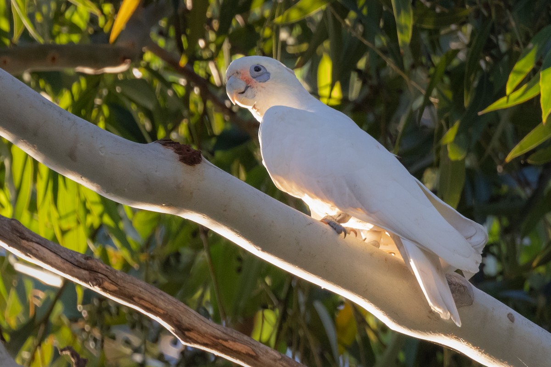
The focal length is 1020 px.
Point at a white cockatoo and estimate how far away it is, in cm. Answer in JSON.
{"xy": [353, 179], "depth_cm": 99.5}
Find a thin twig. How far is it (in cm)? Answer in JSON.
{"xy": [213, 274], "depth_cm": 119.7}
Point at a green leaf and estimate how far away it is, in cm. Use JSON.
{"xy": [474, 58], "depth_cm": 115.4}
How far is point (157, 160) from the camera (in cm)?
83.8
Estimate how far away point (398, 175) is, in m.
1.006
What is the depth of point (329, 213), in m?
1.035
